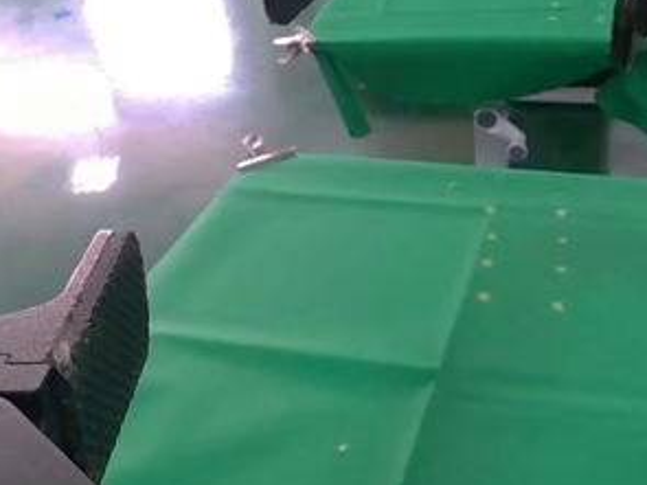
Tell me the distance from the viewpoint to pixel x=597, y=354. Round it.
83 cm
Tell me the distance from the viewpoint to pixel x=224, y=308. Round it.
90 cm
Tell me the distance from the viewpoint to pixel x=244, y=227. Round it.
101 cm
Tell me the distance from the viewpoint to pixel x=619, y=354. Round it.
82 cm
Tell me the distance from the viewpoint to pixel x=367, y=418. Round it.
78 cm
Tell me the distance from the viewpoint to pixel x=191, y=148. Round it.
256 cm
